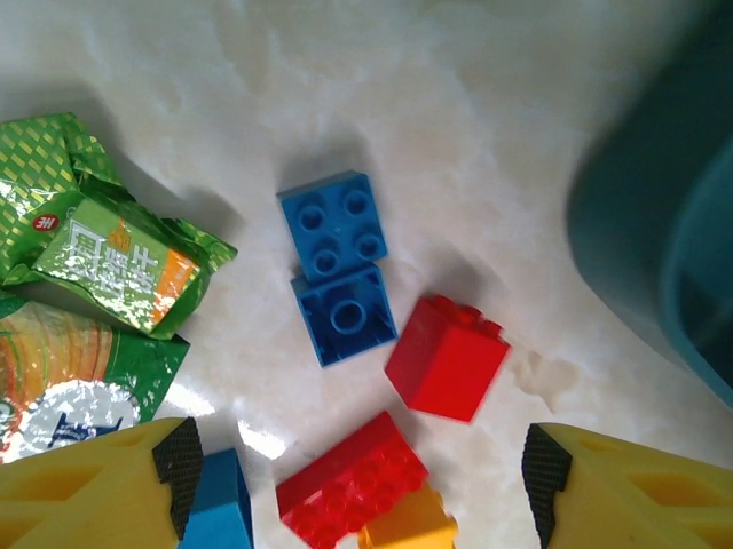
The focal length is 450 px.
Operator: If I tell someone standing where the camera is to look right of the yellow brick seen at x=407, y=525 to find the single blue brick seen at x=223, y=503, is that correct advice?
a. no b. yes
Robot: a
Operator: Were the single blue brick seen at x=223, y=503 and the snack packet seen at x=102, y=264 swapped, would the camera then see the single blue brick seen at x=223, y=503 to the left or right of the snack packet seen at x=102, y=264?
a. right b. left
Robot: b
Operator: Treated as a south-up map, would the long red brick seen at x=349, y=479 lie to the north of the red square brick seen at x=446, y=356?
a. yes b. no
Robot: a
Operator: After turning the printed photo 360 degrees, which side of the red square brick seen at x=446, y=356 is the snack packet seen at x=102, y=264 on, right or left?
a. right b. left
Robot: b
